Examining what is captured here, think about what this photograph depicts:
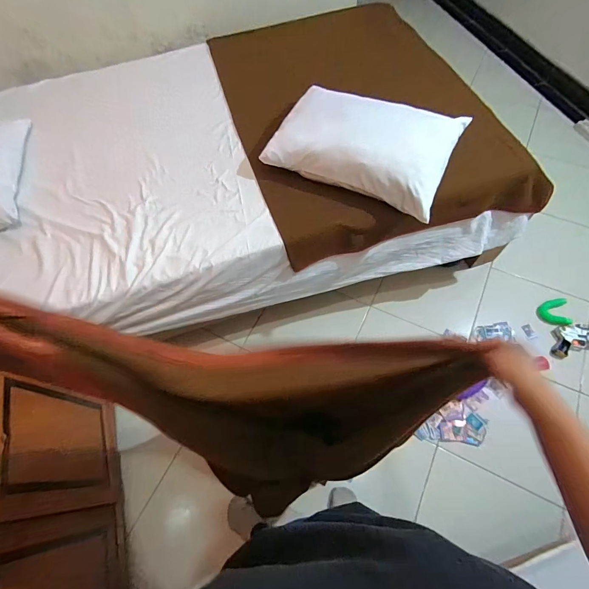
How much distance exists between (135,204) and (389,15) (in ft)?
4.162

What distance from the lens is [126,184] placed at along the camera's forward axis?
1107mm

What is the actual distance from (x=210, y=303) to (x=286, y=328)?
18.29 inches

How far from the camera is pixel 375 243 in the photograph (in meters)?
1.077

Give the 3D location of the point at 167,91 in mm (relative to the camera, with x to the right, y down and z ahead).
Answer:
(-515, -825, 1360)

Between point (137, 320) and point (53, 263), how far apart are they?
0.297 m

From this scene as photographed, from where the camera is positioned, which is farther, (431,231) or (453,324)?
(453,324)

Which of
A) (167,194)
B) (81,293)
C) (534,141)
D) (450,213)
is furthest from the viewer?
(534,141)

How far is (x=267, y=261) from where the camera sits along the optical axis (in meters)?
0.999

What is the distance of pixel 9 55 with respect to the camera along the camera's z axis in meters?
1.383

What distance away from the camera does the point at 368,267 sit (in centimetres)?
116.3

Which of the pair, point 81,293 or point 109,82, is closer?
point 81,293

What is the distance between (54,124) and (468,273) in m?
1.755

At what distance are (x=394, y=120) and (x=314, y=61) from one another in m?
0.744

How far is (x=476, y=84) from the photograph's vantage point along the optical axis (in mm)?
2219

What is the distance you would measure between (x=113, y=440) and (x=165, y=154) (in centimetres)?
98.3

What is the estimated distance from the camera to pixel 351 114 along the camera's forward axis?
0.944 meters

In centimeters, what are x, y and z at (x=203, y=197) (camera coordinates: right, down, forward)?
(-28.9, -31.0, 106.9)

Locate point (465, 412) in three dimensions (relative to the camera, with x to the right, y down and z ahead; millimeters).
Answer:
(601, 414, 1181)

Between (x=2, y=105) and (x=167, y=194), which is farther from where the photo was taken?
(x=2, y=105)

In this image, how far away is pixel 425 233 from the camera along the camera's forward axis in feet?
3.763

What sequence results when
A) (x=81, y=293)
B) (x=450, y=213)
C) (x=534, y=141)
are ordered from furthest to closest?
(x=534, y=141) > (x=450, y=213) > (x=81, y=293)

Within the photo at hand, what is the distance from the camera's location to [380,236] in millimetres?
1065
